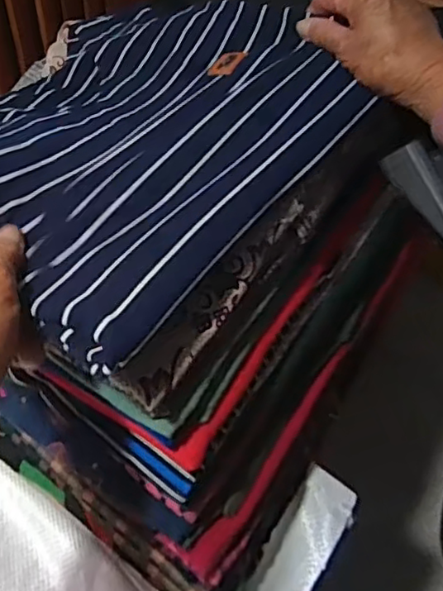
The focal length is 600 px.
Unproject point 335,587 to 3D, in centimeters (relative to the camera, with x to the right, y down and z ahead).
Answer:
(12.4, 32.5, 85.9)

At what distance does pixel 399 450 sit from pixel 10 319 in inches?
29.14

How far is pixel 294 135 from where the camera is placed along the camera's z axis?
1.275ft

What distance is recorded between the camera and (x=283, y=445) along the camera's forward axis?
460mm

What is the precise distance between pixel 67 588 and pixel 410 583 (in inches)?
21.74

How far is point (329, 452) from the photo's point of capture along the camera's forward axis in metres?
0.896

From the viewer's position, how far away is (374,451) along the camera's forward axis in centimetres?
91.0

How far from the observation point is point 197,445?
1.208ft

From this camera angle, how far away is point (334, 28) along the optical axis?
42.4 centimetres

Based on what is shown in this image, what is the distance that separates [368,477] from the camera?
0.896 m

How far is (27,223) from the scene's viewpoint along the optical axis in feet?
1.128

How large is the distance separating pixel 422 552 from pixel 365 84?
2.139 ft

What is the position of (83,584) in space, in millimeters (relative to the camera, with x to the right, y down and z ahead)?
(-94, 180, 447)

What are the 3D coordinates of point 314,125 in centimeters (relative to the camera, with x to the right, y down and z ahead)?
(6.2, -11.3, 39.7)

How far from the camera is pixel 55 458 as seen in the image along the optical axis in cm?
45.0

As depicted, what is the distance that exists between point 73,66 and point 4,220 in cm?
19.8

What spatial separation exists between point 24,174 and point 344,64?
241 millimetres
